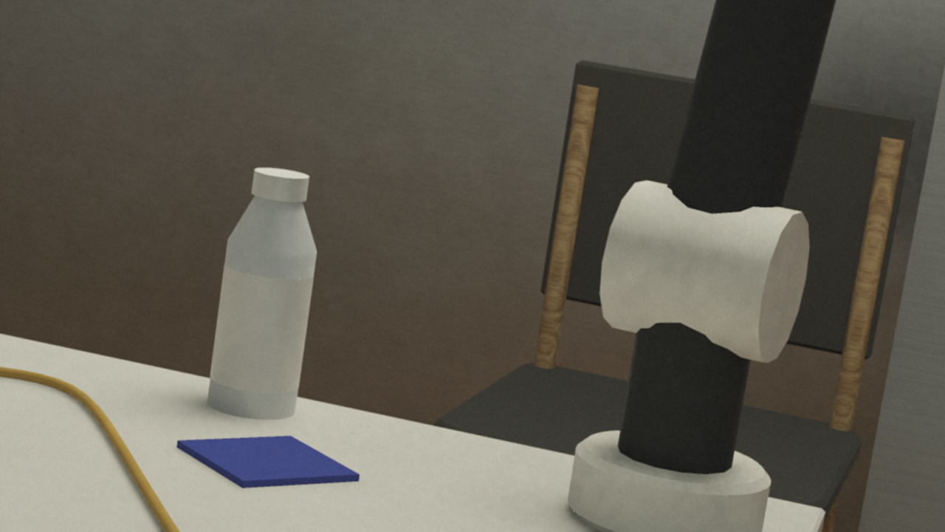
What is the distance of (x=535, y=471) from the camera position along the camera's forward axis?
1.13 m

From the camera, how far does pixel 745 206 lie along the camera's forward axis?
1.02 meters

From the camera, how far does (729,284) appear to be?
3.282ft

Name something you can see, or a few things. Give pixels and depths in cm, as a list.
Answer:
- bottle (264, 301): 113.6 cm

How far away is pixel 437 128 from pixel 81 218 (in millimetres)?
707

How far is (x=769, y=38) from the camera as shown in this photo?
3.370 feet

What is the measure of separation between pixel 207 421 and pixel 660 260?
27.4 centimetres

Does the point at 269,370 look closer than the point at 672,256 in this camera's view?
No

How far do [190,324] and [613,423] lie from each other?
153.6 cm

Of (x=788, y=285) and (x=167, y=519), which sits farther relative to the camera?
(x=788, y=285)

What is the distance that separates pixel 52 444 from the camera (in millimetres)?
1044

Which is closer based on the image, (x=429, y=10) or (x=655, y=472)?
(x=655, y=472)

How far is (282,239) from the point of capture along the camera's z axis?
1.14 m

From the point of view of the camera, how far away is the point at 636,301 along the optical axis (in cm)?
102.5

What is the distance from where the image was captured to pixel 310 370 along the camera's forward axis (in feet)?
12.28

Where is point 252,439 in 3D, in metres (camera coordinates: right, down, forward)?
(-0.115, 0.090, 1.093)

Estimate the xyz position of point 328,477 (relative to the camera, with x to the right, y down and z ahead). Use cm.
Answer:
(-7.2, 10.6, 104.7)

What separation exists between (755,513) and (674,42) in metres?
2.50
